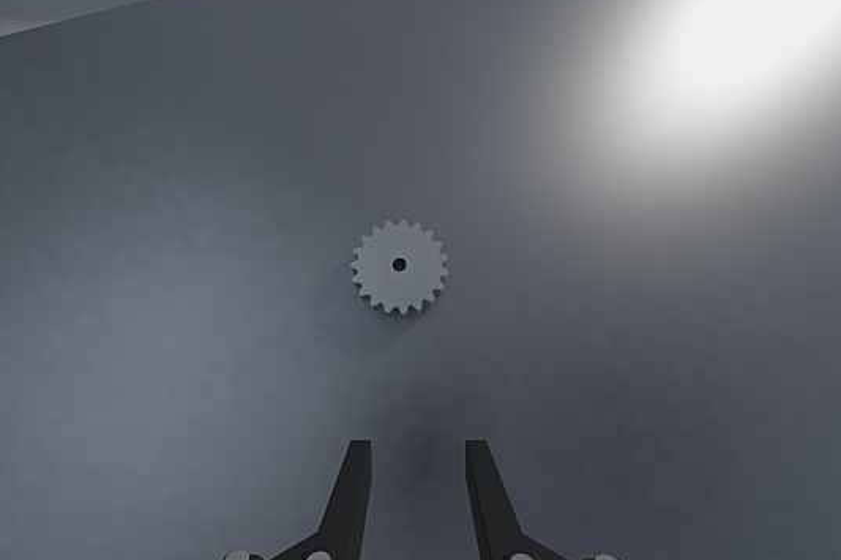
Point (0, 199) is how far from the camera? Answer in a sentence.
Its depth is about 10.4 in.
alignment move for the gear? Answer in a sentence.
Translate 0.4 in left and 1.6 in up.
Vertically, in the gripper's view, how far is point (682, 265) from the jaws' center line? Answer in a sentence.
Offset is 1.3 in up.
